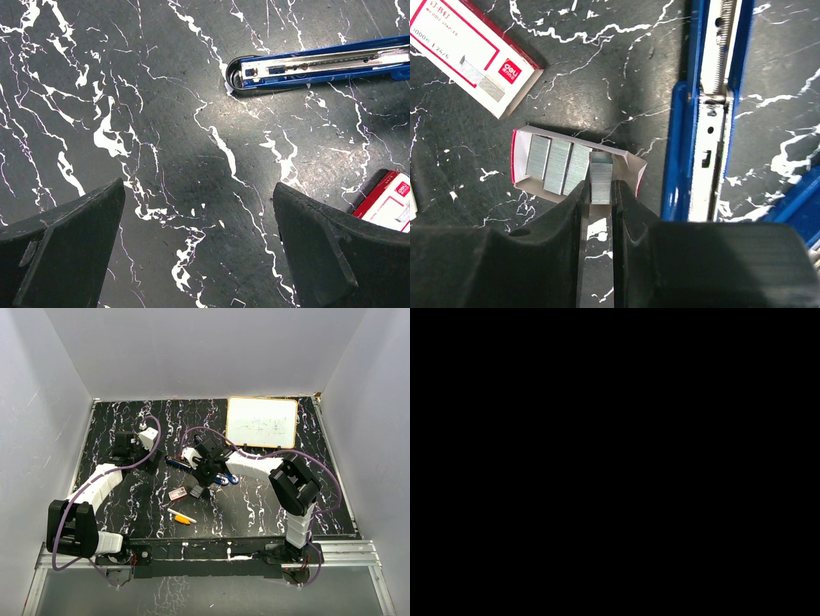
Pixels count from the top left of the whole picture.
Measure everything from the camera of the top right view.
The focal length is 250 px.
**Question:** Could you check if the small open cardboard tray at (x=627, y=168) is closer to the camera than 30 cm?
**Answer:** yes

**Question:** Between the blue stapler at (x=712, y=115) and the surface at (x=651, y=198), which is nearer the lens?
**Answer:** the blue stapler at (x=712, y=115)

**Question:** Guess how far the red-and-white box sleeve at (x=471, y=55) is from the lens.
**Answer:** 13.3 cm

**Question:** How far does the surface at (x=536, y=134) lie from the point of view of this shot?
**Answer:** 15.0 cm

